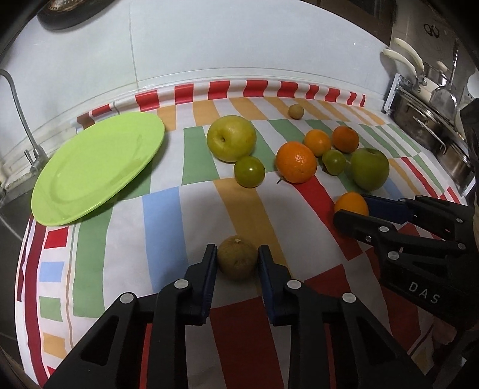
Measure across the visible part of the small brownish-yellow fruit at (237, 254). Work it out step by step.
Actual span: about 2.9 cm
Endpoints: (237, 235), (237, 281)
Span in pixels = 281 - 235 = 46 px
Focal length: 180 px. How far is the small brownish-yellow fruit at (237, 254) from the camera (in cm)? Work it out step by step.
Distance = focal length * actual span / span in pixels = 180 * 2.9 / 46 = 11.3 cm
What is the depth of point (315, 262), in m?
0.127
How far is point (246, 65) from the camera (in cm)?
29.5
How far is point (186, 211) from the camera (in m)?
0.152
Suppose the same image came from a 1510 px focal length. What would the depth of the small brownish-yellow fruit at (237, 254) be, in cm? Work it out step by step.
Distance = focal length * actual span / span in pixels = 1510 * 2.9 / 46 = 95.2 cm
